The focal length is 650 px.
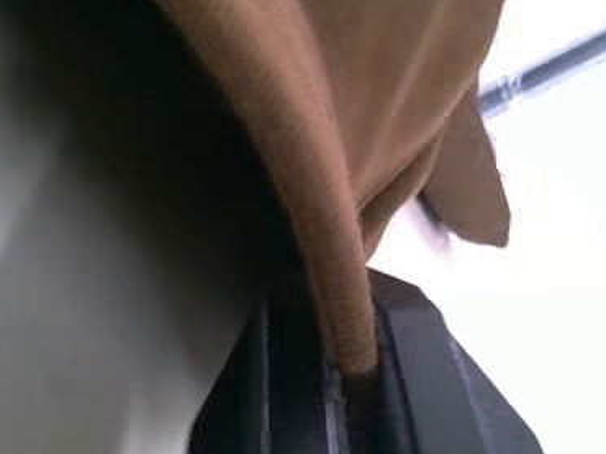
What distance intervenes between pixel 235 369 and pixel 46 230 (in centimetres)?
3.8

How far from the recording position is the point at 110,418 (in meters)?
0.089

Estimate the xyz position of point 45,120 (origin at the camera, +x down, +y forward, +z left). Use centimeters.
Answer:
(-1.5, 9.0, 3.7)

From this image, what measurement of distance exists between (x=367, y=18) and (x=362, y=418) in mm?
78

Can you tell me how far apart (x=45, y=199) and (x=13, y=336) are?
0.020m

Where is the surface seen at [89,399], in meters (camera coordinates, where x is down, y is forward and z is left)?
(0.024, 0.087, 0.030)

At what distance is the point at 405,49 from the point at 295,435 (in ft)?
0.299

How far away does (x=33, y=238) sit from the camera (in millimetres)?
86

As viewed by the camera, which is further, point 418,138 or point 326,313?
point 418,138

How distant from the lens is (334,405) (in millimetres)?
64

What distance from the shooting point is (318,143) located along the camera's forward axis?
0.063 meters

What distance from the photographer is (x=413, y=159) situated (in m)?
0.167

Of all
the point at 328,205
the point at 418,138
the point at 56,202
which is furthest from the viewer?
the point at 418,138

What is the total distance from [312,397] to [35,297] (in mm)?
43

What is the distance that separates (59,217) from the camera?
89mm

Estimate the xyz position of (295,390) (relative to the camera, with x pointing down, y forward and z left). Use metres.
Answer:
(0.016, 0.064, 0.001)

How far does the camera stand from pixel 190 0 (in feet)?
0.189

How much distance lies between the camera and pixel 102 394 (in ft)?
0.290

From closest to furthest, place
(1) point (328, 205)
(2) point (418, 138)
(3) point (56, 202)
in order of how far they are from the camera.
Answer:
(1) point (328, 205) < (3) point (56, 202) < (2) point (418, 138)

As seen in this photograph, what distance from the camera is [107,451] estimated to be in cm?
8.7

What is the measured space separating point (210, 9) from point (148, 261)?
5.0 cm

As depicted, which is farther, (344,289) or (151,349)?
(151,349)
